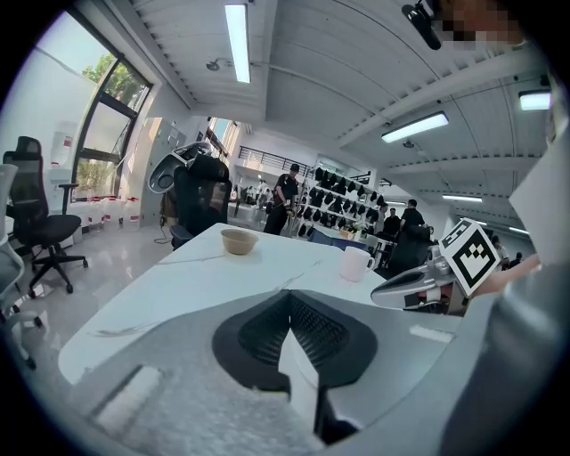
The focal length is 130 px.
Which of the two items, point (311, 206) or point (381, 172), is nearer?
point (311, 206)

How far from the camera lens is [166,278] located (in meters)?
0.185

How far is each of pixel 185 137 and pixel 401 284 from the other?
145.34 inches

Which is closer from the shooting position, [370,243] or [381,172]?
[370,243]

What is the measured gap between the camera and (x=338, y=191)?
2.846 metres

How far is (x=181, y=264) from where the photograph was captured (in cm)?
23.9

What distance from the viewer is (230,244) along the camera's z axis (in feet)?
1.149

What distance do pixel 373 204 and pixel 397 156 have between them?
4.758 feet

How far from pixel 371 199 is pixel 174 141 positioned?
14.827ft

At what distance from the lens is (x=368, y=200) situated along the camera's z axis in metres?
3.036

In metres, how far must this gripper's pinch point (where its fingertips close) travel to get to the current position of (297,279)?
0.239

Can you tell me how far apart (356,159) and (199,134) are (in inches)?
185.50

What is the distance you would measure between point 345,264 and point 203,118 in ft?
16.389

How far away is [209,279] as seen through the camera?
23.3 centimetres

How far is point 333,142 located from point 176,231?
3.806 m

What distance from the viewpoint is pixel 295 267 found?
394 millimetres

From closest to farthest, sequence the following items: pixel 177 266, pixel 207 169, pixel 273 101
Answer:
pixel 177 266 < pixel 207 169 < pixel 273 101

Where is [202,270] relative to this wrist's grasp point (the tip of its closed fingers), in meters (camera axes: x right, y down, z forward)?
(-0.188, 0.046, 0.141)

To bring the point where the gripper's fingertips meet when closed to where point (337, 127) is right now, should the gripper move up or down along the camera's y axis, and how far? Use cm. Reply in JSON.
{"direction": "up", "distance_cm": 224.7}

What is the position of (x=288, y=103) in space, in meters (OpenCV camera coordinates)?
(0.018, -2.417, 2.173)

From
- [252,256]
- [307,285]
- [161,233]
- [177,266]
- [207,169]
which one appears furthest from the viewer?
[161,233]

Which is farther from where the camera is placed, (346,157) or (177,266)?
(346,157)

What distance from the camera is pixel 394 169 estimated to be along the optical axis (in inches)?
127.49

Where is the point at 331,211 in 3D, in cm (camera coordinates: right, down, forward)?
(96.8, -26.7, 283.4)

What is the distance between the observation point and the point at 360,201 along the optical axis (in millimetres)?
2939

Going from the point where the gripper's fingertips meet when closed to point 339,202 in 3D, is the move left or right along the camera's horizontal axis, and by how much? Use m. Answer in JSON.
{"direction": "right", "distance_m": 1.147}

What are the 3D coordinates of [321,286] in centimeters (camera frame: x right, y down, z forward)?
(8.9, 16.1, 32.2)
